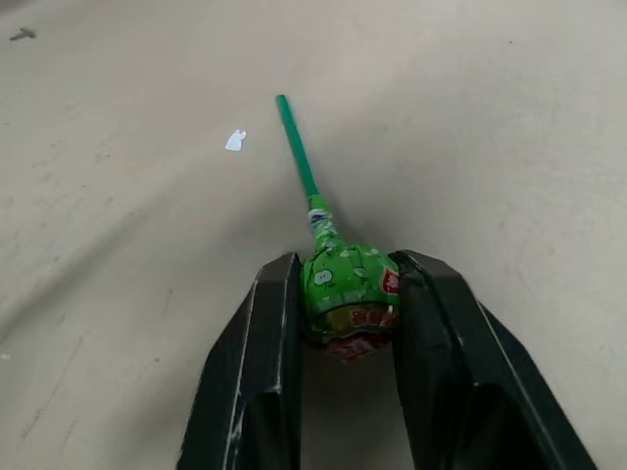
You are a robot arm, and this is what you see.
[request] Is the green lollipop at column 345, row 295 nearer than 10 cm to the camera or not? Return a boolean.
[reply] True
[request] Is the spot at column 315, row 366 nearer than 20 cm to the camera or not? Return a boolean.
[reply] True
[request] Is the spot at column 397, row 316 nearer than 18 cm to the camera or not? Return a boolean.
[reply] True
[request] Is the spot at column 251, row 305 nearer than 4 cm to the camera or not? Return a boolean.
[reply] False
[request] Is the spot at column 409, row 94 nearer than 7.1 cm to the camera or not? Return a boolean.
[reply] False
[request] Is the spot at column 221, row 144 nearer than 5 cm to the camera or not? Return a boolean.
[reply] False
